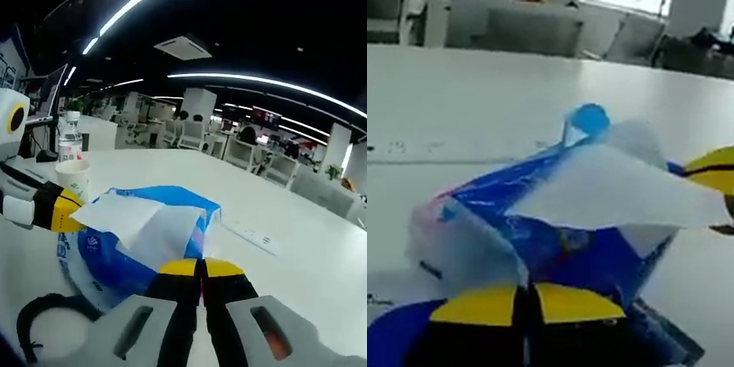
<question>Distance to pixel [691, 45] exceeds distance to pixel [502, 61] by how much?</question>
<answer>Approximately 1216 millimetres</answer>
<question>Distance to pixel [479, 33] exceeds distance to the white tissue seen at [602, 190] by how much?</question>
<answer>Approximately 849 millimetres</answer>
<question>Distance to pixel [673, 51] exceeds distance to pixel [524, 30] by how much?</question>
<answer>Approximately 1189 millimetres</answer>
<question>Distance to pixel [733, 143] exceeds distance to pixel [600, 183] by how much?</question>
<answer>Approximately 451 millimetres</answer>
